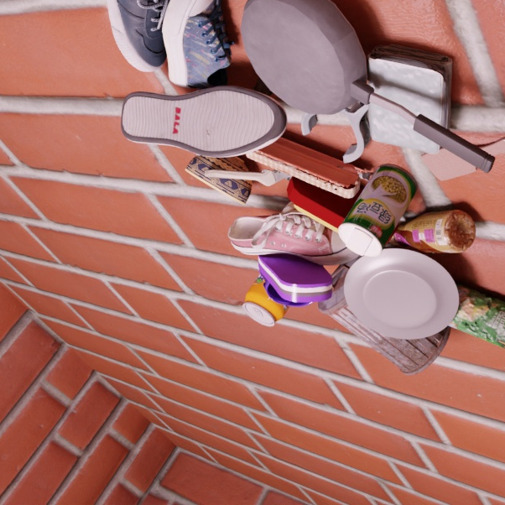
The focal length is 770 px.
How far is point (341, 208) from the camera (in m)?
1.121
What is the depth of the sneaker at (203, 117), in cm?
110.4
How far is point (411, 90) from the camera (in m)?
0.894
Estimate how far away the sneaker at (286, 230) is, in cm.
124.3
